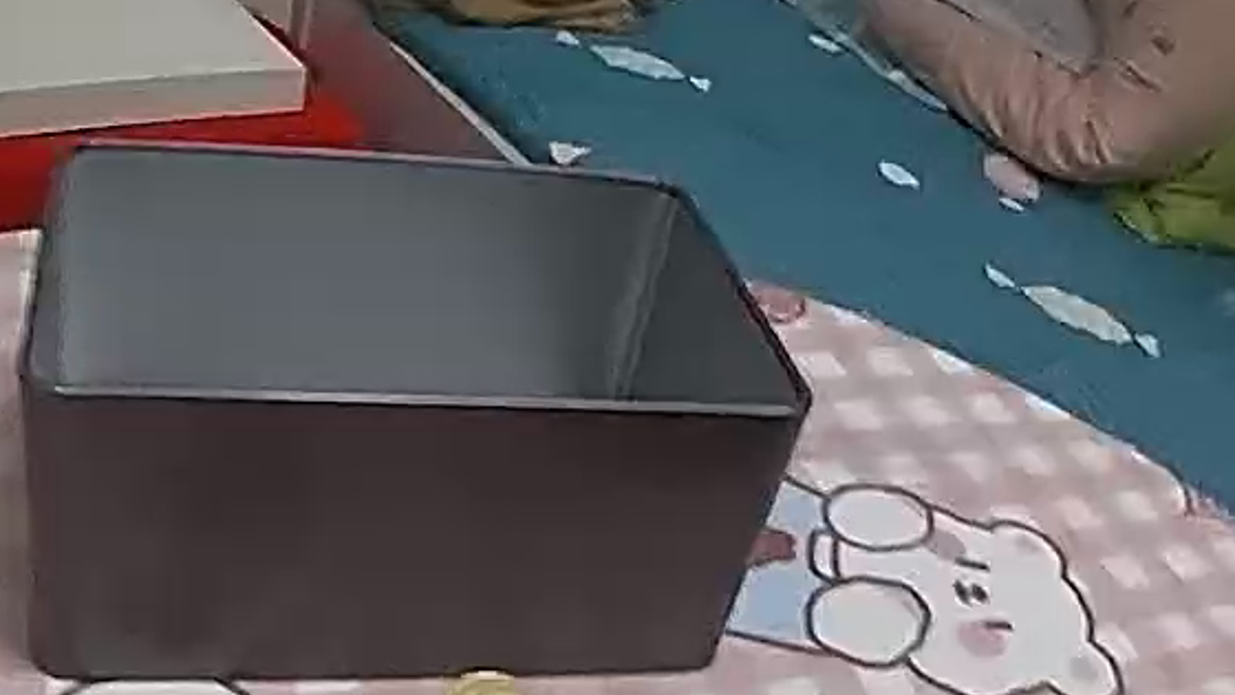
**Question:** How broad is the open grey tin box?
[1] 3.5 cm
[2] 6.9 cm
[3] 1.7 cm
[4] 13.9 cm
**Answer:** [4] 13.9 cm

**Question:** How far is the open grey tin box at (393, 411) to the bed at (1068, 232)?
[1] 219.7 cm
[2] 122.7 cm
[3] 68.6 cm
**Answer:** [2] 122.7 cm

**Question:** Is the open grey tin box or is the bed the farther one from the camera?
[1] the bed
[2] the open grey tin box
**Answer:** [1] the bed

